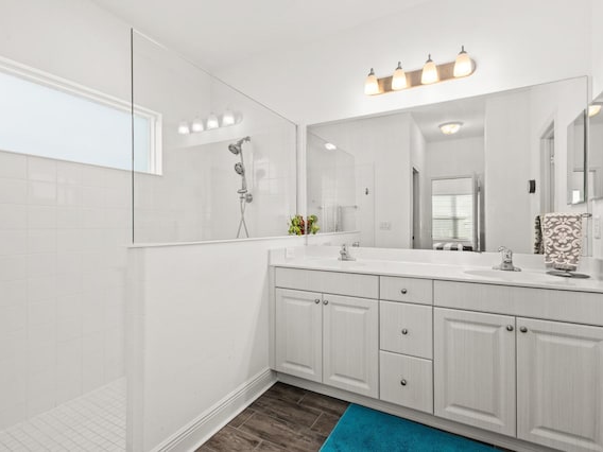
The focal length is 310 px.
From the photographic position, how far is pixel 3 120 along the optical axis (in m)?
1.78

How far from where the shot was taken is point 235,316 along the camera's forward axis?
188cm

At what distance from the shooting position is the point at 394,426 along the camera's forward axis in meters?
1.70

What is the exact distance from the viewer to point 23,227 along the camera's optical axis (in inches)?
71.7

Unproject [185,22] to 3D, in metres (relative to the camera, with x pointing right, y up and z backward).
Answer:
(-0.89, 1.56, -2.36)

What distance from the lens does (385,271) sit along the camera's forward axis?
1804 millimetres

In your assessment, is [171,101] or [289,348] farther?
[289,348]

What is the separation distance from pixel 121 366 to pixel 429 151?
9.13 feet

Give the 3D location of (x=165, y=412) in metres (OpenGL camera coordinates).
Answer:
(-0.64, -0.87, -1.45)

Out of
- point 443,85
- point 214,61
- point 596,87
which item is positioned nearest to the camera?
point 596,87

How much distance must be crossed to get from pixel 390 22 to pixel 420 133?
875mm

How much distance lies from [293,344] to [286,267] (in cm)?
51

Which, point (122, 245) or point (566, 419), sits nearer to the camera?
point (566, 419)

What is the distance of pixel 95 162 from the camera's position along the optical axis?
2.18 metres

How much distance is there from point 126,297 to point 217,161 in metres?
0.86

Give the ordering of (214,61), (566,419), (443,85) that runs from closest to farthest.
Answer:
1. (566,419)
2. (443,85)
3. (214,61)

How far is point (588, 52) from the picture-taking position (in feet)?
5.66

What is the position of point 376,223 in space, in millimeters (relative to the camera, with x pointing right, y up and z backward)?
(565, 20, -2322)

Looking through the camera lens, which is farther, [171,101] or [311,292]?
[311,292]

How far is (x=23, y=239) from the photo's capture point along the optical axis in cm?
182

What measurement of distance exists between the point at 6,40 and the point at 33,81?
219mm

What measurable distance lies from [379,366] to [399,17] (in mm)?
2385

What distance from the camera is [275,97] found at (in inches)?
109
